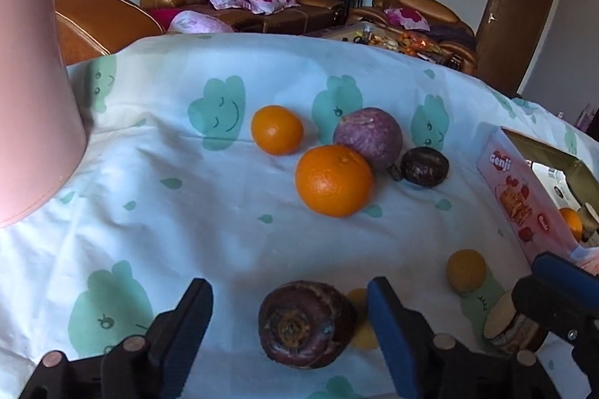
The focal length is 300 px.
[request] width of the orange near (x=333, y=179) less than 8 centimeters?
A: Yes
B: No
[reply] A
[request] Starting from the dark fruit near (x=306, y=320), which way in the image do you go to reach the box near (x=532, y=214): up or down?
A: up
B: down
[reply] A
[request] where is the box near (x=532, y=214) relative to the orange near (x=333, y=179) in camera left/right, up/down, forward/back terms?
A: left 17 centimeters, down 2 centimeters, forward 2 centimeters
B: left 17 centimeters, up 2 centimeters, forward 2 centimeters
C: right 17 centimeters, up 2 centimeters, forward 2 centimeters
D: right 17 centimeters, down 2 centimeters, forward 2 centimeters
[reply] D
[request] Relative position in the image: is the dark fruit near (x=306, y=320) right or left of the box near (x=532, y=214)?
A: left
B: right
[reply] A
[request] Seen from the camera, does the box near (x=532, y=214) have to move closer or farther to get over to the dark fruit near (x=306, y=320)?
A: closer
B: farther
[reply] A
